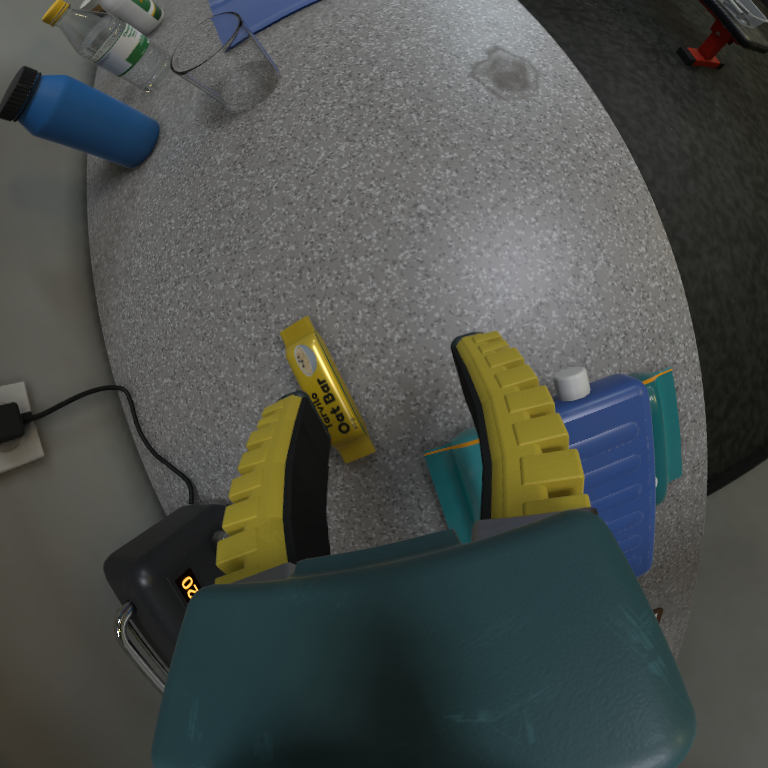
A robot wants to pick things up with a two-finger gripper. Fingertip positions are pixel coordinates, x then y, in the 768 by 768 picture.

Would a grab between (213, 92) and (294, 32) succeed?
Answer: No

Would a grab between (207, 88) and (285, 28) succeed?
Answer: No

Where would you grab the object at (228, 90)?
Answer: [[186, 88], [257, 27]]

